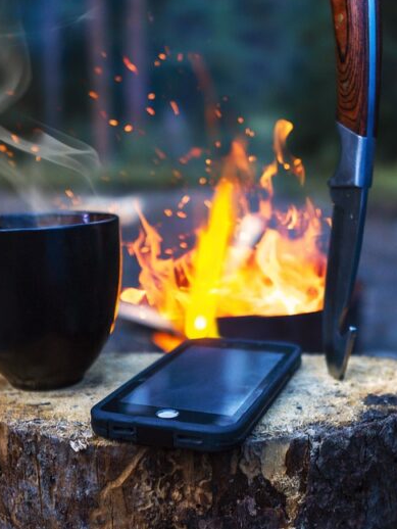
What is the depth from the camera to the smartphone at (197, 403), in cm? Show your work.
Opposite edges: (92, 429), (300, 348)
True span parallel to the image plane ≈ 11.4 cm
Span in pixels = √((300 − 92)² + (429 − 348)²) = 223 px
Focal length ≈ 1060 px
Distance = focal length × true span ÷ span in pixels = 1060 × 11.4 ÷ 223 = 54.2 cm
